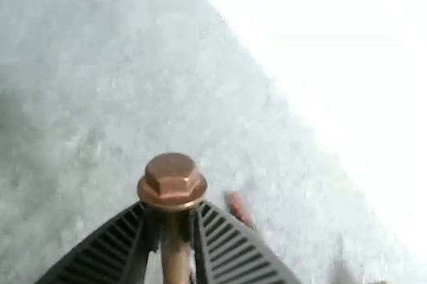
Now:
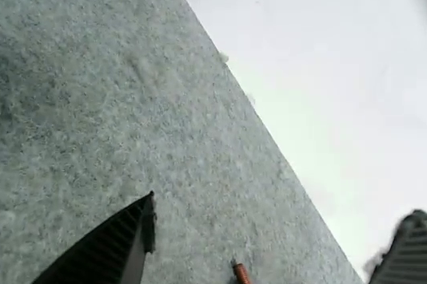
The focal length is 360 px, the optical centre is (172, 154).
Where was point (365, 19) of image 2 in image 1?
out of view
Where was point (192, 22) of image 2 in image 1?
out of view
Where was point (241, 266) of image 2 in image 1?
[234, 197]
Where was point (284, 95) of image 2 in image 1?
[261, 11]
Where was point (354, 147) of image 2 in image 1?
[344, 56]
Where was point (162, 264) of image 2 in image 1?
hidden
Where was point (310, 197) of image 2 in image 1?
[304, 117]
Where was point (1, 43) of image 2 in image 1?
out of view
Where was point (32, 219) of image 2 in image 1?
out of view
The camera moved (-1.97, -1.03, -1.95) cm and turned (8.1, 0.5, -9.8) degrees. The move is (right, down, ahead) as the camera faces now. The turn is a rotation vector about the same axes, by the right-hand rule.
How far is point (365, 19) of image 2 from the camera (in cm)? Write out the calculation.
In image 1: out of view, so can't triangulate
Depth by eye: about 36.5 cm
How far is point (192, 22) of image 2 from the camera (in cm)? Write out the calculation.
In image 1: out of view, so can't triangulate
Depth by eye: about 40.4 cm
